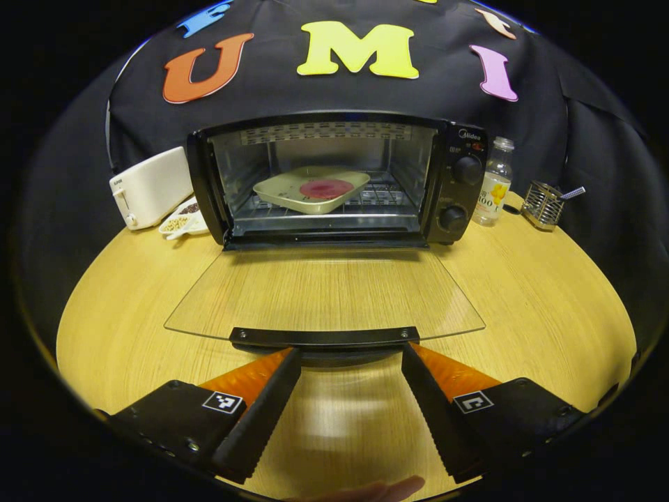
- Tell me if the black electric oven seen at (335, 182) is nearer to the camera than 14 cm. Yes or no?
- No.
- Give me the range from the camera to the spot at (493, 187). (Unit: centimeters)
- Roughly 28.7 cm.
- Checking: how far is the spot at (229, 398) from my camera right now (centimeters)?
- About 6.7 cm.
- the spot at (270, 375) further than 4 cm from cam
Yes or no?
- Yes.
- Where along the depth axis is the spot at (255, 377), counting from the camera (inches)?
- Depth: 3.8 in.
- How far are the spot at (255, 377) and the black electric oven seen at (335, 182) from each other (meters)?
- Around 0.314 m, point to point.
